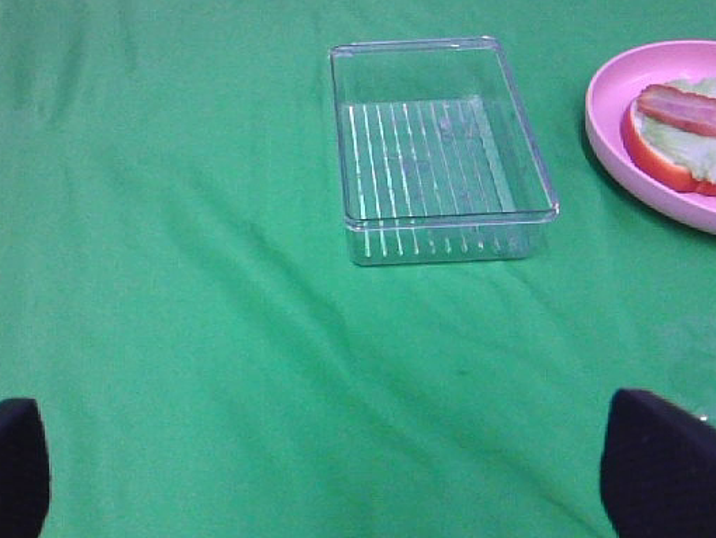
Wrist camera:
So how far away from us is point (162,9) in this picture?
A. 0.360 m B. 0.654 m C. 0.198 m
B

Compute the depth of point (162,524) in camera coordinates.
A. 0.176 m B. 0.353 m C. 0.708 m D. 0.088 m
B

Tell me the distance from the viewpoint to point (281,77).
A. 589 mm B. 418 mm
A

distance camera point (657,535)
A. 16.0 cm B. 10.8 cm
B

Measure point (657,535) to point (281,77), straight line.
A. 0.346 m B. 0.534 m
B

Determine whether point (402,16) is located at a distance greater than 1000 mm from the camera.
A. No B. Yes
A

